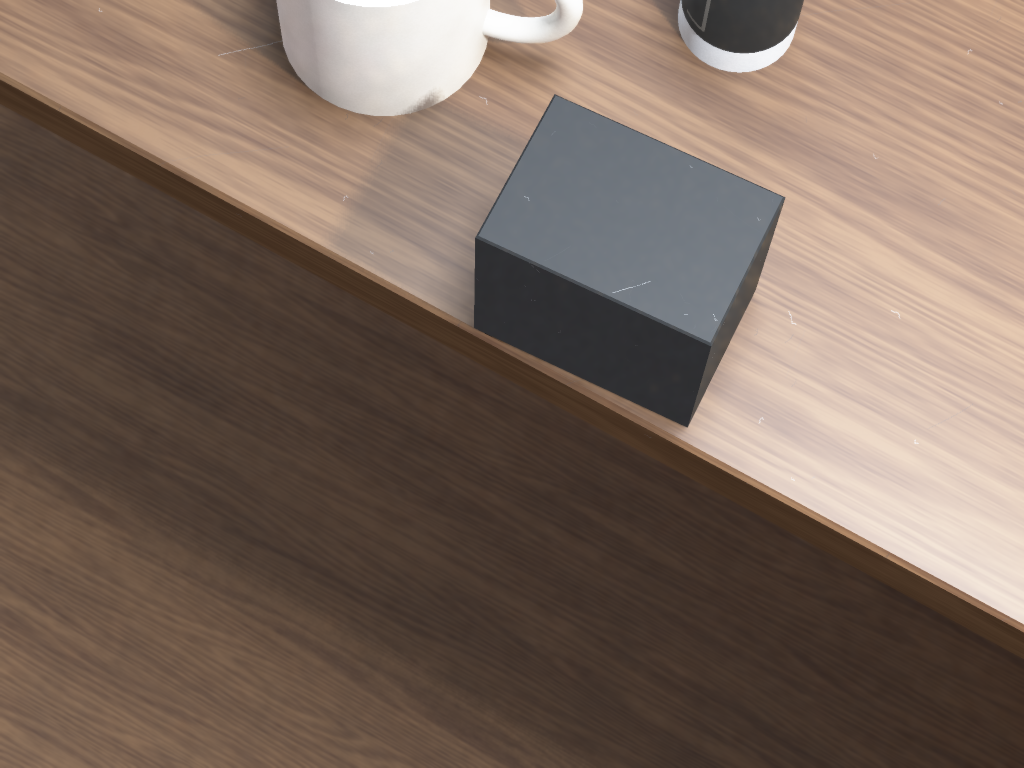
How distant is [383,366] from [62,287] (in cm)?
24.1

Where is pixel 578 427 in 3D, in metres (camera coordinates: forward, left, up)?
(1.530, -0.047, -0.031)

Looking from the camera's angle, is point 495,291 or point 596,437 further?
point 596,437

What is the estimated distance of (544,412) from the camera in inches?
60.38

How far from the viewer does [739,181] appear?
0.74 metres

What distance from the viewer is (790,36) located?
33.02 inches

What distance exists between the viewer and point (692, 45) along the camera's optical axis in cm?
84.3

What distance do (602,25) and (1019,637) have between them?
28.6 centimetres

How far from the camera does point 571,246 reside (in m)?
0.73

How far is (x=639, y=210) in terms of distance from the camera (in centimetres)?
73.2

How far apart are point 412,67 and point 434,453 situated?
738mm

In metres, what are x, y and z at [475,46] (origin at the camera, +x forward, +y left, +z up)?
(0.825, 0.014, 0.129)

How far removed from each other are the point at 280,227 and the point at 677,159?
0.17 meters

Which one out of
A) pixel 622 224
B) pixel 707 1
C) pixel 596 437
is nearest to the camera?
pixel 622 224

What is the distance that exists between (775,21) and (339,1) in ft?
0.55

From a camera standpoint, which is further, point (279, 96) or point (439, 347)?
point (439, 347)

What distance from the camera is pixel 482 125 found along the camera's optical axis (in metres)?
0.83

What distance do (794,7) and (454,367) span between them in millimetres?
758

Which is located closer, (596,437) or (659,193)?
(659,193)

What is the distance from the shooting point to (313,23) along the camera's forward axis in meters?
0.78

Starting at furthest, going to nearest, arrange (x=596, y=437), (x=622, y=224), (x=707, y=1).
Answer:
(x=596, y=437)
(x=707, y=1)
(x=622, y=224)

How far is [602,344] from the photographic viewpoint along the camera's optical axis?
0.76 m

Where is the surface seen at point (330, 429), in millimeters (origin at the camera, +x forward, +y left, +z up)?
(1526, 129, -32)
